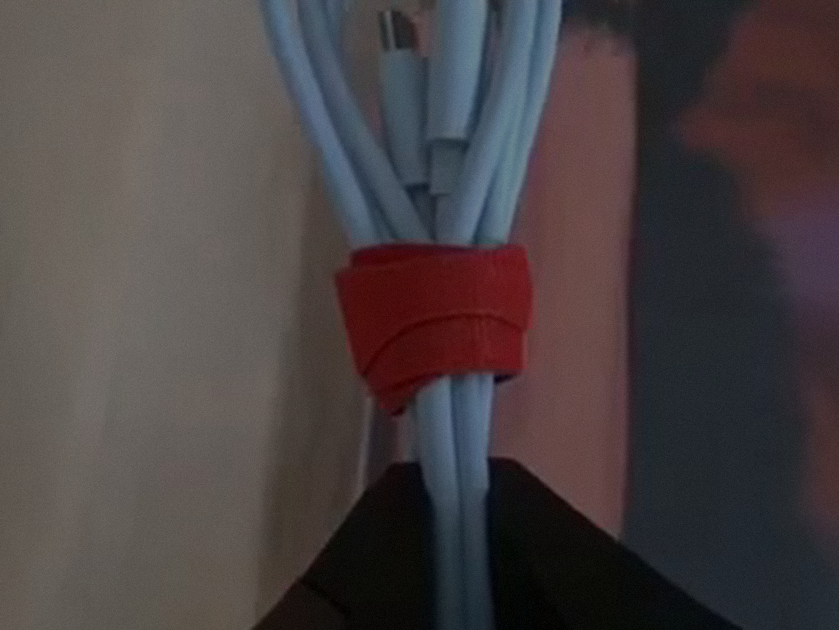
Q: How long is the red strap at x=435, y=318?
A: 21 millimetres
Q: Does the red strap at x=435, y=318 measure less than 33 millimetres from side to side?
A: yes
